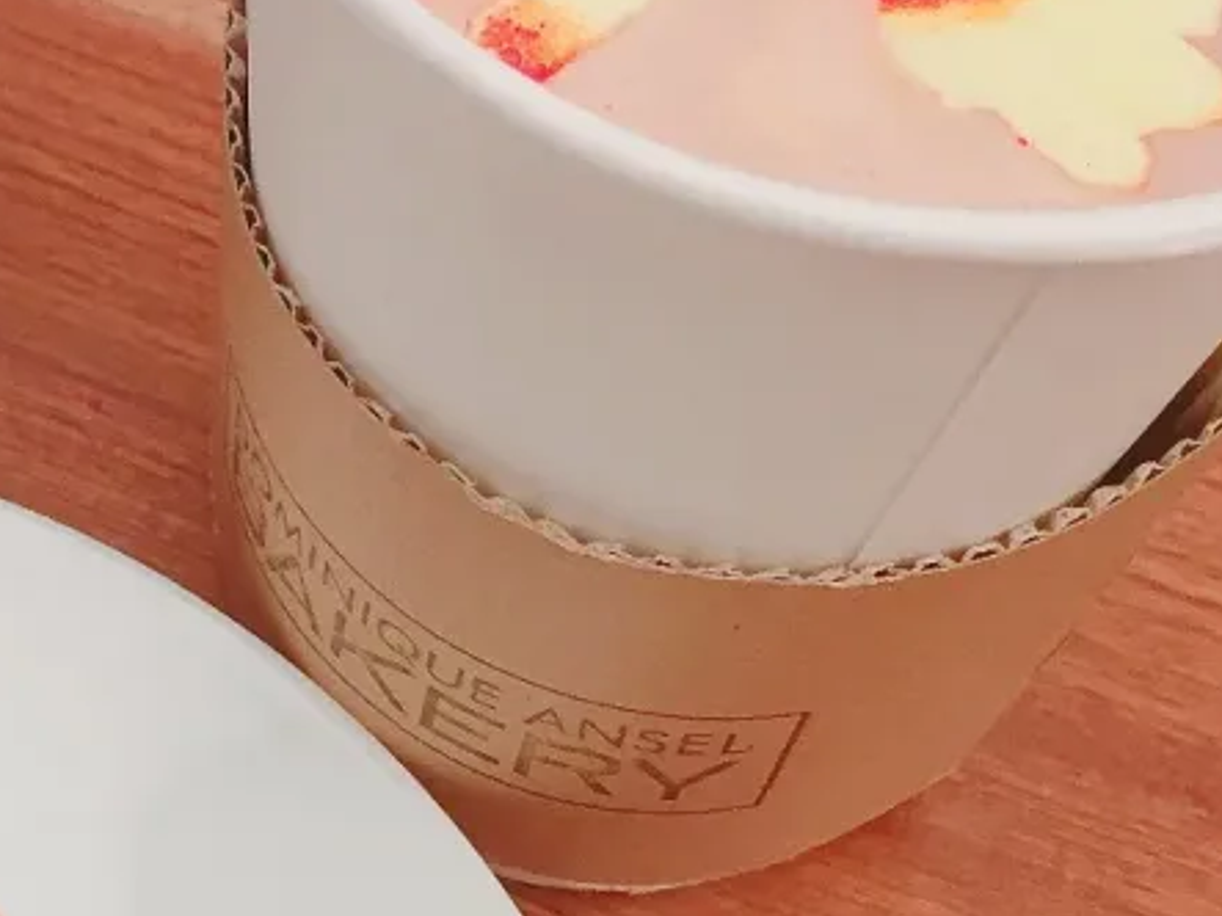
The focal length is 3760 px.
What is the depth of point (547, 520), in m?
0.300
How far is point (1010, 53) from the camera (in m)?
0.275
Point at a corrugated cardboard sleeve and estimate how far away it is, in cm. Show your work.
Position in the image: (611, 633)
Opposite edges: (222, 525), (1008, 702)
Size in pixels = √((1008 - 222)² + (702 - 525)²) = 806 px
Actual size ≈ 6.7 cm
Distance = focal length × actual size / size in pixels = 3760 × 6.7 / 806 = 31.3 cm
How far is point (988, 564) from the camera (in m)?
0.298
